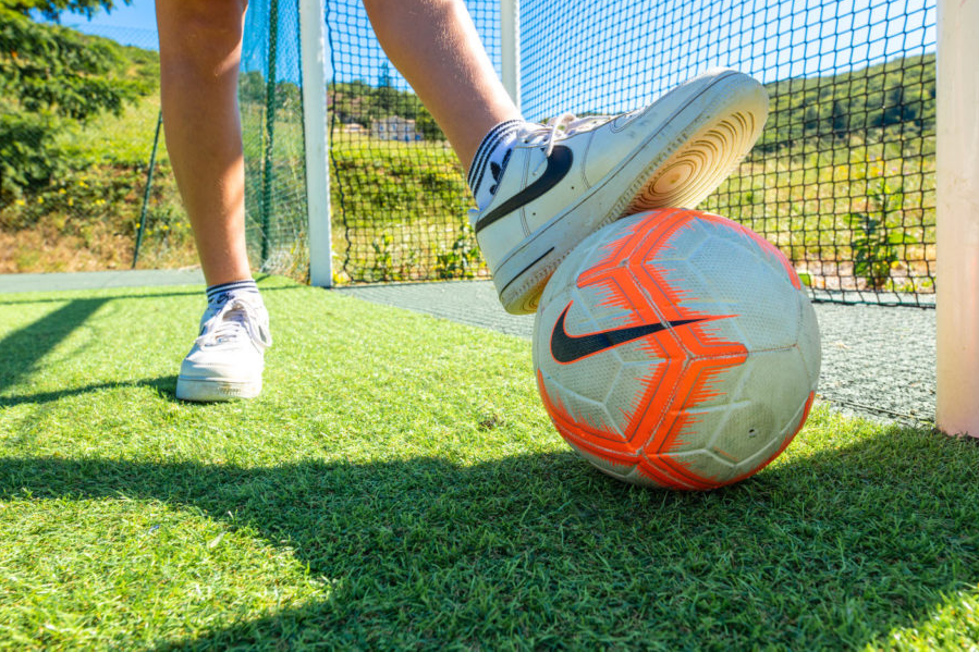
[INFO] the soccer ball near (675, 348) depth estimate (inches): 21.7
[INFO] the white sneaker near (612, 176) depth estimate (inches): 26.5
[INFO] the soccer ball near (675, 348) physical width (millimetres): 205
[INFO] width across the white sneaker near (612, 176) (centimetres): 9.8
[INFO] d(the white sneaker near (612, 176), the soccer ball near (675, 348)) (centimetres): 18.4
